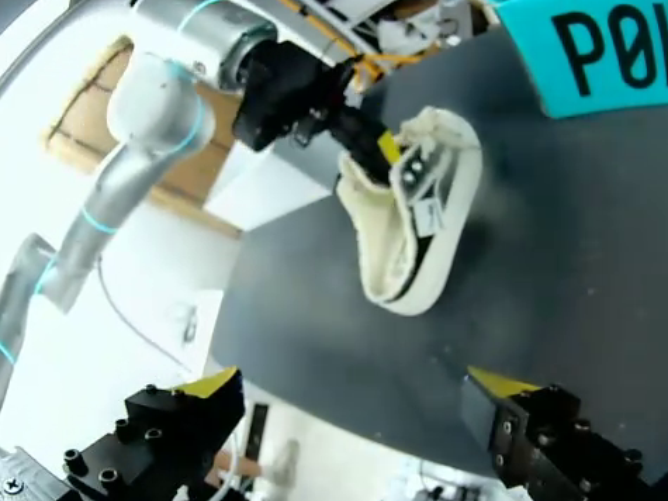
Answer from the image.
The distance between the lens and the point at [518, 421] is six centimetres.
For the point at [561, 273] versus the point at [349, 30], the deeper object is the point at [349, 30].
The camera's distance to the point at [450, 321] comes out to twenty-seven centimetres.
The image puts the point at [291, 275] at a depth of fifty-three centimetres.
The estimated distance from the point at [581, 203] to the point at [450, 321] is seventeen centimetres.
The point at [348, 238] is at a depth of forty-five centimetres.
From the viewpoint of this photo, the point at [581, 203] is twenty centimetres away.
